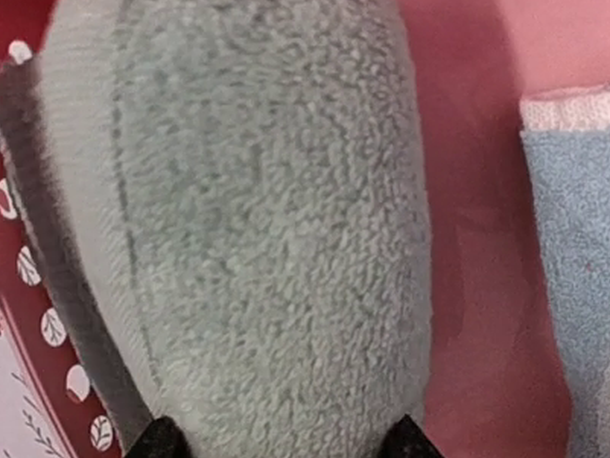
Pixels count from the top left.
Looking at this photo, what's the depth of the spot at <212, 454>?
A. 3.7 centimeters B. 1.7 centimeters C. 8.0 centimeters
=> C
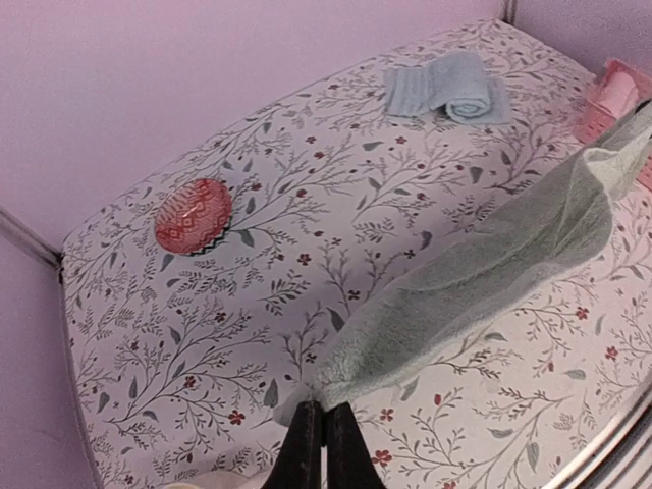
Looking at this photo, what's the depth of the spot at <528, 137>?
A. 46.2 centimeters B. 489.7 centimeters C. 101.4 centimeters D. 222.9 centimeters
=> A
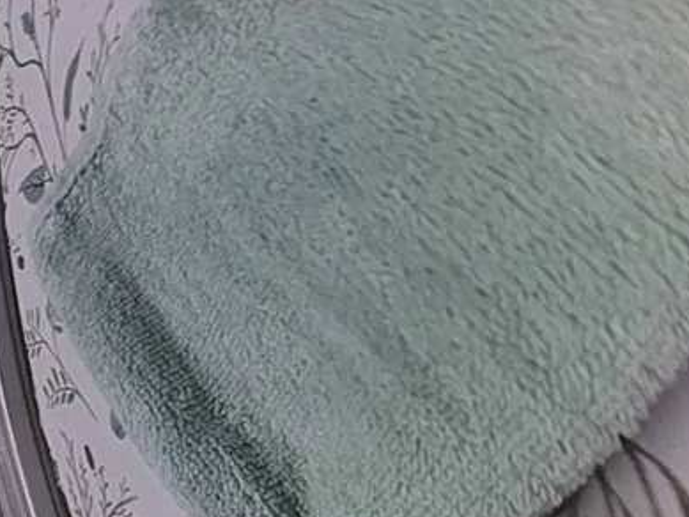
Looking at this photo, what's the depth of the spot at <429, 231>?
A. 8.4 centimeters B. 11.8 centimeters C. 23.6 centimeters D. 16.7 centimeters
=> A
